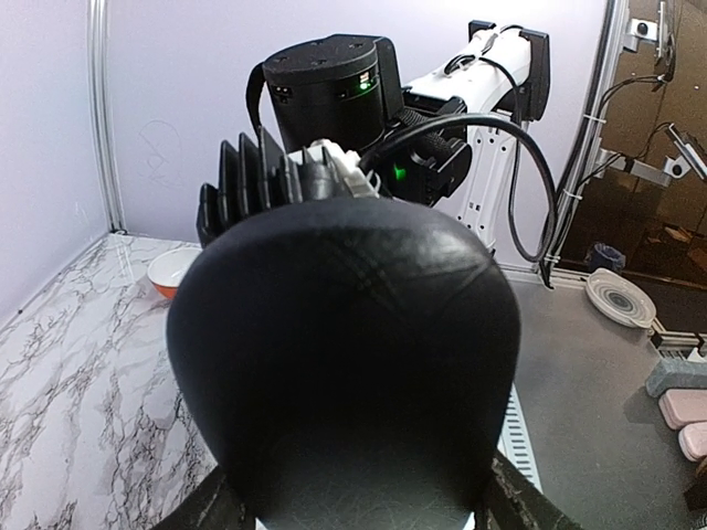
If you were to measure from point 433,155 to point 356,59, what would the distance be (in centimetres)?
8.8

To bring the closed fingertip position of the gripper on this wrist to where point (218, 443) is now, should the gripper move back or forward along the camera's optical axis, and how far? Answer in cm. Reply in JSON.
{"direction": "back", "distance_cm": 2.9}

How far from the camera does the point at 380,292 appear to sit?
54 millimetres

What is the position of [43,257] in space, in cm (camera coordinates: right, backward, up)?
(-63.1, -55.8, 3.0)

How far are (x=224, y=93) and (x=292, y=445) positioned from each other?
73.8cm

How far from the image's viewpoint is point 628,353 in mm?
566

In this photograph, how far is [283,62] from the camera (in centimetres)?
16.1

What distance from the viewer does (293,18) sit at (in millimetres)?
562

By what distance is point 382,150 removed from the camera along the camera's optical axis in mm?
189

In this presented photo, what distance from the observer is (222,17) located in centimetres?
56.0

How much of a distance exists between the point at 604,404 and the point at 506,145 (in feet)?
1.349

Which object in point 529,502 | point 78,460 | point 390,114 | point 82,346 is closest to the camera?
point 529,502

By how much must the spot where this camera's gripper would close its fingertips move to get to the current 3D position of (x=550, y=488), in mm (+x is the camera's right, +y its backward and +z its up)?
(224, -260, -202)

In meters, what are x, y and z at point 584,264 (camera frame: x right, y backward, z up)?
(1.712, -2.500, 0.064)

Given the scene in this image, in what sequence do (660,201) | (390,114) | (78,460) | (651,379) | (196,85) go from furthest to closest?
(660,201) → (196,85) → (651,379) → (78,460) → (390,114)

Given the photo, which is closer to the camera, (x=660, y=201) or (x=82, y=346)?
(x=82, y=346)

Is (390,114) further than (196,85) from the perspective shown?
No

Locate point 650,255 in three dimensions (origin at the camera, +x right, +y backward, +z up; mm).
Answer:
(2510, -2566, 149)

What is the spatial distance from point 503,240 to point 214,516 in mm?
753

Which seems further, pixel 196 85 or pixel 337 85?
pixel 196 85

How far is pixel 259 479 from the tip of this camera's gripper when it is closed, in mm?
36

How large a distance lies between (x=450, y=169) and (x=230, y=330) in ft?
0.673

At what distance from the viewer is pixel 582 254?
8.556 feet

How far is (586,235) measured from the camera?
253.0 cm

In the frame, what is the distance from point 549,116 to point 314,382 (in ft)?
2.419

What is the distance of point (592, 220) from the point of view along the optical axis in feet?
8.066

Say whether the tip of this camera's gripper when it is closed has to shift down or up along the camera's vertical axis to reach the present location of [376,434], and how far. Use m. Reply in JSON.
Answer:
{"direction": "up", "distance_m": 0.024}
